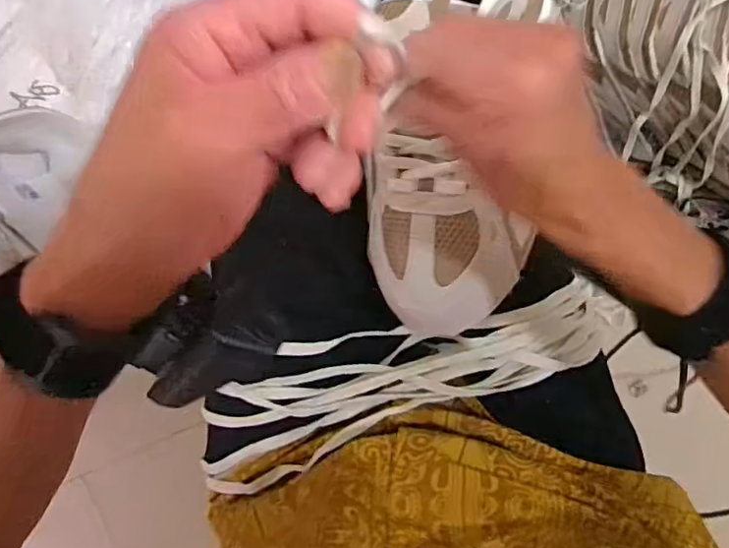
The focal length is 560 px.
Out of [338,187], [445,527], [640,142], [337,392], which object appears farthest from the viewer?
[640,142]

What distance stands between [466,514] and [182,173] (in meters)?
0.271

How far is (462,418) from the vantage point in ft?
1.247

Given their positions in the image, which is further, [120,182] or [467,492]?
[467,492]

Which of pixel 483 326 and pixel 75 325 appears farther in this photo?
pixel 483 326

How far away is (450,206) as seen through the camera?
339 millimetres

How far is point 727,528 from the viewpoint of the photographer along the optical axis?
68.7 cm

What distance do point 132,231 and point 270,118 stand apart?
59 millimetres

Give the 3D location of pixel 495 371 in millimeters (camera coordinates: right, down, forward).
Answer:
(88, 63, 373)

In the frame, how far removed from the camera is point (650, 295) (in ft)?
0.783

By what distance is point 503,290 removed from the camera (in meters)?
0.356

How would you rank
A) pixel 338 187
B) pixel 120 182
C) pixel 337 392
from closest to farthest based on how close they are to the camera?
pixel 120 182 < pixel 338 187 < pixel 337 392

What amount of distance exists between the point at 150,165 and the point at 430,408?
273 millimetres

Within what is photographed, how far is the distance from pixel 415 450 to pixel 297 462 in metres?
0.092

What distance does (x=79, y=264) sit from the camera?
18.0 centimetres

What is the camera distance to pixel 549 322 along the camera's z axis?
367mm

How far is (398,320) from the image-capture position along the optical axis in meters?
0.389

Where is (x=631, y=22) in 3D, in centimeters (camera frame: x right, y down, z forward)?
(26.7, -25.1, 52.6)

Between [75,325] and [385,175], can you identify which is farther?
[385,175]

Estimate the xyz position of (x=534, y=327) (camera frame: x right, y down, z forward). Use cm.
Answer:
(11.3, 3.4, 36.7)

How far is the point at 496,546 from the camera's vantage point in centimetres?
31.7

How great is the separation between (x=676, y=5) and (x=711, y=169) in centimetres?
17.6

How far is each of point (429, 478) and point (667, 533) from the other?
5.91 inches
